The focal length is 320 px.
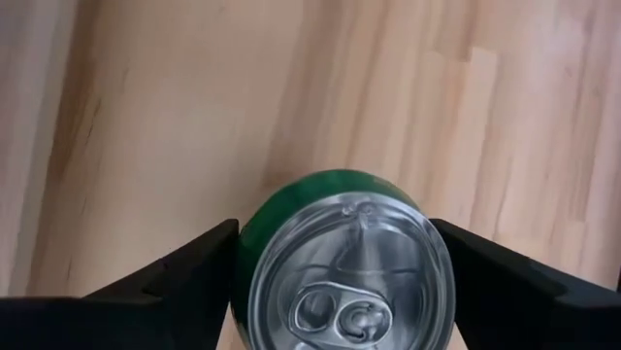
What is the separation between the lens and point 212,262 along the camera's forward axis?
8.0 cm

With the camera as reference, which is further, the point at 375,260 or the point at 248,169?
the point at 248,169

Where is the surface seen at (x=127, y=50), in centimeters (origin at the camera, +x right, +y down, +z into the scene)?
(-10.5, -7.4, 18.2)

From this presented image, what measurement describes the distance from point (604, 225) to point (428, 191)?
0.146m

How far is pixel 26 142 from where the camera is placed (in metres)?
0.136

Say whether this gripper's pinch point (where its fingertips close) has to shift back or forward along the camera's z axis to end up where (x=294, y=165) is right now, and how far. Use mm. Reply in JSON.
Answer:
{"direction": "forward", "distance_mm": 88}

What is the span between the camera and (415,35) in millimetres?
209

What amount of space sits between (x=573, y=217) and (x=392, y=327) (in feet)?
0.760

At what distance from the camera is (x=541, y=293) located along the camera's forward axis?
6.0 centimetres

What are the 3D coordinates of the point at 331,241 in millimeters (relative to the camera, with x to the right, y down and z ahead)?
(6, 16, 76)

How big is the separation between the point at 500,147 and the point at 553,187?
0.052 metres

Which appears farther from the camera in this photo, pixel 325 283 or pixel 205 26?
pixel 205 26

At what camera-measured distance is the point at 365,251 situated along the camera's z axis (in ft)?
0.252

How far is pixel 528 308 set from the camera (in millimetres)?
63

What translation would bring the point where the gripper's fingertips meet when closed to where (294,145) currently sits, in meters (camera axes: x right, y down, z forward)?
(-0.019, -0.038, 0.088)

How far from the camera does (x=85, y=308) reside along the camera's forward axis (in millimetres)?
42

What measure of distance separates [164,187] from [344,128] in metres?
0.116

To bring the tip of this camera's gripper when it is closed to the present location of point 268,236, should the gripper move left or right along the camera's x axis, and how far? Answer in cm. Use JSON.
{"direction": "left", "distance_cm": 2.0}

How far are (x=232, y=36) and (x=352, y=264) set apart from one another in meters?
0.166

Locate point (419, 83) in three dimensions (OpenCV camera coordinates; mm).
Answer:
(74, -62, 210)

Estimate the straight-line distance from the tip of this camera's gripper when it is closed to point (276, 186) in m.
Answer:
0.093

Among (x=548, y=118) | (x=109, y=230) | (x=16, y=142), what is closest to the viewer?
(x=16, y=142)

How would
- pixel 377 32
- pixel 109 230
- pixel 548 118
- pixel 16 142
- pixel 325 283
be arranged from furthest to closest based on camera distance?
pixel 548 118, pixel 377 32, pixel 109 230, pixel 16 142, pixel 325 283

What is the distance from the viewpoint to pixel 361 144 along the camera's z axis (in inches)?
8.04

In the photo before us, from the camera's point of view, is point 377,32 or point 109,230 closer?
point 109,230

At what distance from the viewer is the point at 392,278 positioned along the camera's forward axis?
0.256 feet

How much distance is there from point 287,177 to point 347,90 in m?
0.068
